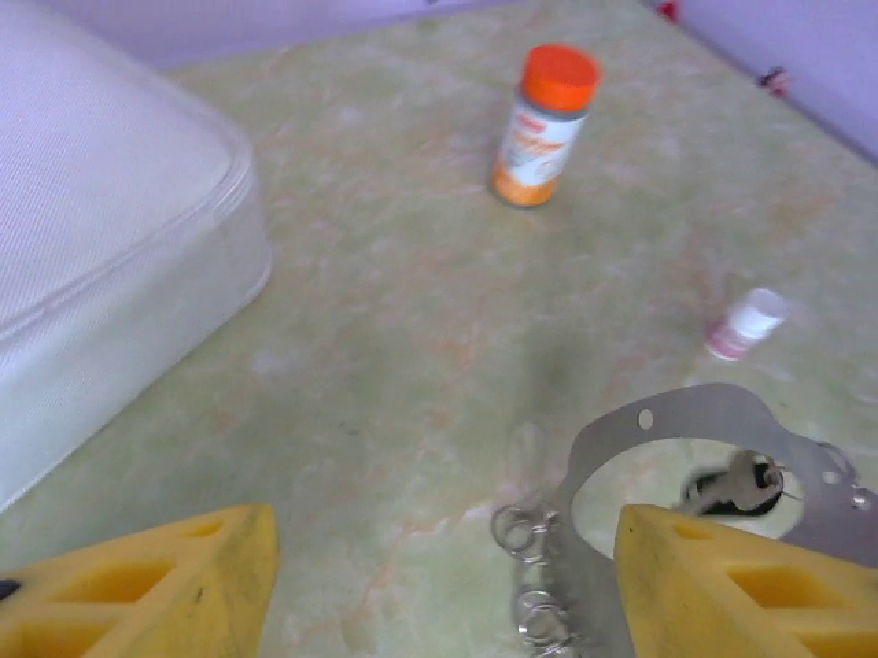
1. Could you work out the 3D offset from the gripper's fingertips to the orange-capped bottle? Three numbers please, in millimetres, along the camera axes: x right, y down, z forward.
(72, -169, 271)
